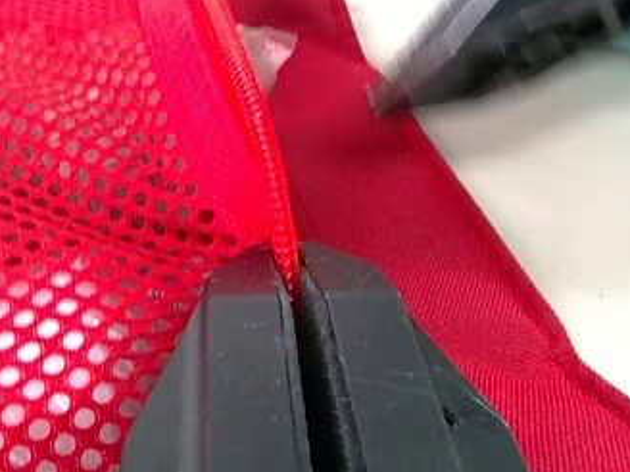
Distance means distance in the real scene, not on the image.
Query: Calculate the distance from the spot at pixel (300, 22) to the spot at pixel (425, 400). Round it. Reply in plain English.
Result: Straight-line distance, the spot at pixel (300, 22) to the spot at pixel (425, 400): 5in.
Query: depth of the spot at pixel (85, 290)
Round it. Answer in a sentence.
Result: The distance from the camera to the spot at pixel (85, 290) is 4in.
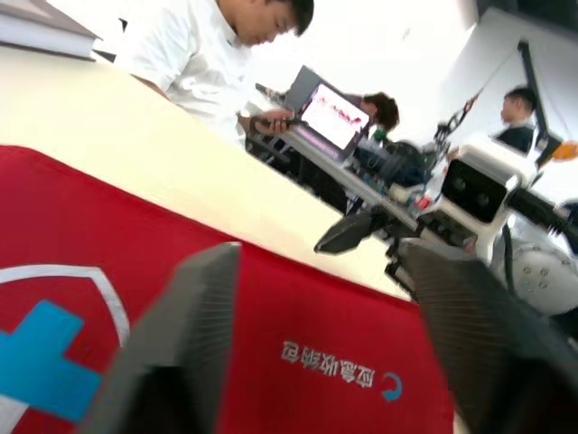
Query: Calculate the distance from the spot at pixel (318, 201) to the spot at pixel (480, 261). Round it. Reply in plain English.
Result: Straight-line distance, the spot at pixel (318, 201) to the spot at pixel (480, 261): 20in.
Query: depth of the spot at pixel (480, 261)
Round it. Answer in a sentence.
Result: The distance from the camera to the spot at pixel (480, 261) is 3in.
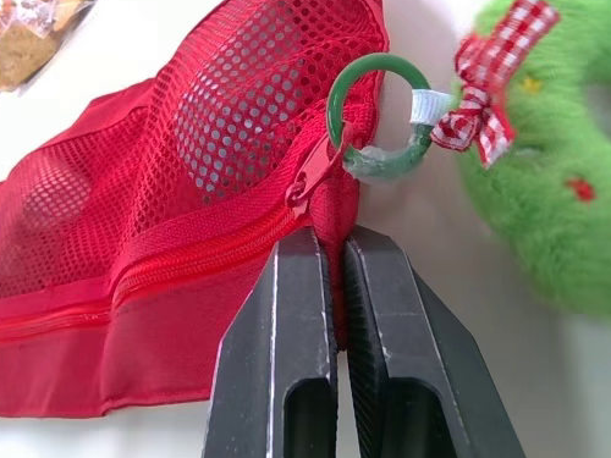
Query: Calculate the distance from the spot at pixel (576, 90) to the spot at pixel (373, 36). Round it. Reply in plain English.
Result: Straight-line distance, the spot at pixel (576, 90) to the spot at pixel (373, 36): 2in.
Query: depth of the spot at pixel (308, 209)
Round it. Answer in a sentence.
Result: The distance from the camera to the spot at pixel (308, 209) is 4in.
